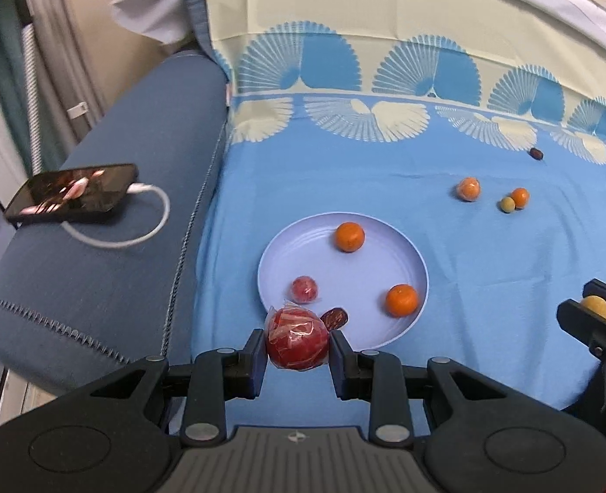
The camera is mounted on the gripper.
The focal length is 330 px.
In the actual world, the spot at pixel x=503, y=102 is how far from the spot at pixel x=222, y=183? I need it in inches. 27.6 inches.
What's the camera's distance to the spot at pixel x=503, y=102? I need it in inches. 25.4 inches.
Does the gap between the lens and the spot at pixel x=388, y=186 exceed 8 inches? Yes.
Say how much deeper the spot at pixel x=466, y=111 sits than the spot at pixel x=462, y=273. I need it in inches. 10.8 inches.
Please report the distance between the lens and the spot at pixel x=527, y=231. I need it in inches. 16.9 inches.
Say the depth of the spot at pixel x=222, y=183. I need it in inches. 19.9 inches.
